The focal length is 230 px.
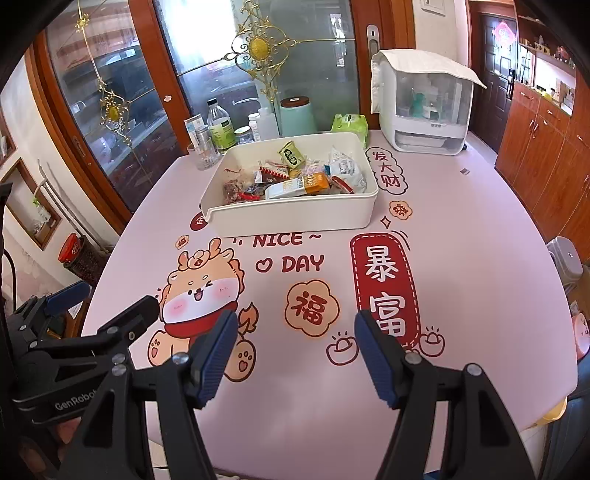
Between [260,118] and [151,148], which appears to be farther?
[151,148]

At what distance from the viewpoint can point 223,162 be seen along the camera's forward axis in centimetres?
47.0

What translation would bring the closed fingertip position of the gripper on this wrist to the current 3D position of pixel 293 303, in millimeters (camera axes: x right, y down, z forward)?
(-5, 37, 204)

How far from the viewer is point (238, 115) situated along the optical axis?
2.162ft

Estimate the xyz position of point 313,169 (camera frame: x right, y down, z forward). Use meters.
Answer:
(0.038, -0.184, 0.464)

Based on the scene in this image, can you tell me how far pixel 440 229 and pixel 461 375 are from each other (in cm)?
38.4

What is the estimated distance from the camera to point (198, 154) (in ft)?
2.044

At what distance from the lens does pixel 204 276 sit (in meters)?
0.388

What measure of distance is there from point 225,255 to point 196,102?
24.04 inches

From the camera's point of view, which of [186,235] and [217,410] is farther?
[186,235]

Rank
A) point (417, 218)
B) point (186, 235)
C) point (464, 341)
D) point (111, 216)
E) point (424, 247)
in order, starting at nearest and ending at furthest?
point (464, 341)
point (424, 247)
point (417, 218)
point (186, 235)
point (111, 216)

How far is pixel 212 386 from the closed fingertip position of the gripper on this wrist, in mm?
67

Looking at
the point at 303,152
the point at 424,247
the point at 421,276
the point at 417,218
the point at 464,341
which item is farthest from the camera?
the point at 303,152

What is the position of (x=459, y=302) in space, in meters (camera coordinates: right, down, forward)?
(0.259, 0.077, 0.282)

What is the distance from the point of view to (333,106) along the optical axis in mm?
638

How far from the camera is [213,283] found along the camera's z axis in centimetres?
37.5

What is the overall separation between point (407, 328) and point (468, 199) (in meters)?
0.365

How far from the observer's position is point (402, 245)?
0.364 metres

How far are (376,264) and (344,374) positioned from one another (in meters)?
0.179

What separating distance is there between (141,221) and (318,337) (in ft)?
1.904

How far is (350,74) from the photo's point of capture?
0.535 meters

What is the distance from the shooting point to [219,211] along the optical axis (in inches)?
14.34

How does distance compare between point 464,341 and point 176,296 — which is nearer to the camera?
point 464,341

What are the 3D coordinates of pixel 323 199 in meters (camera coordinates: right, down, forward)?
(0.043, -0.084, 0.337)

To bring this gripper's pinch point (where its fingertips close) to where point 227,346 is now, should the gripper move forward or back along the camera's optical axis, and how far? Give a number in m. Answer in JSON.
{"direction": "back", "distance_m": 0.034}

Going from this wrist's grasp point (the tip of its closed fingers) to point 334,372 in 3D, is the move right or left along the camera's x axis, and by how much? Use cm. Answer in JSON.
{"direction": "right", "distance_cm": 4.9}

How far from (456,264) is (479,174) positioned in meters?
0.374
